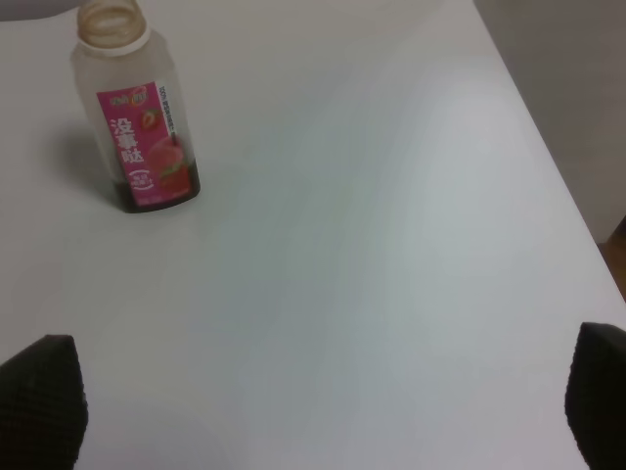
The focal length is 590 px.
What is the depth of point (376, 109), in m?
0.514
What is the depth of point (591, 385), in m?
0.104
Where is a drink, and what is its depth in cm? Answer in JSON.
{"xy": [137, 122], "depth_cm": 37.3}
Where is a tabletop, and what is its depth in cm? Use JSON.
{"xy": [391, 245], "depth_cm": 41.9}
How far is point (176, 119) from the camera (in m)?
0.388
